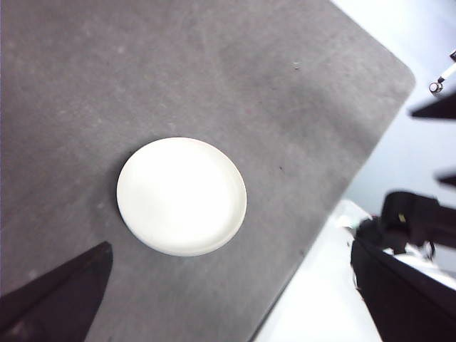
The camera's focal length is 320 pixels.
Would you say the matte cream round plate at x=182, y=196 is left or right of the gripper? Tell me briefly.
My answer: left.
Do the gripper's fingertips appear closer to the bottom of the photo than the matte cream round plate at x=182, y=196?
Yes.
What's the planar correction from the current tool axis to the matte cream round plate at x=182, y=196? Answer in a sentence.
It's 8.4 centimeters to the left and 15.2 centimeters down.
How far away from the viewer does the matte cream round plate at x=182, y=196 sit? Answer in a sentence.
It's 52.8 centimeters away.
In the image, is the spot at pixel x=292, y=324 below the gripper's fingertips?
Yes.
